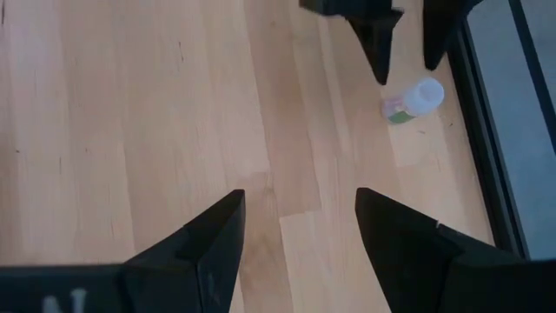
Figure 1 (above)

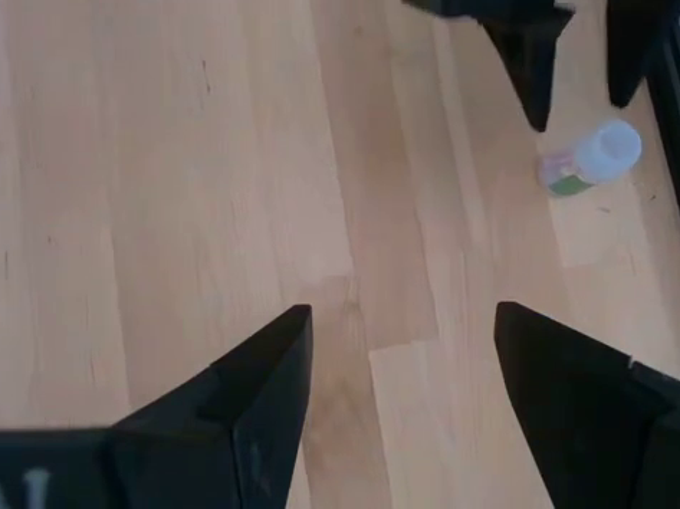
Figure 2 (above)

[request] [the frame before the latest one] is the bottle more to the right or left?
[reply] right
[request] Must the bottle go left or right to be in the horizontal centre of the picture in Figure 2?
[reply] left
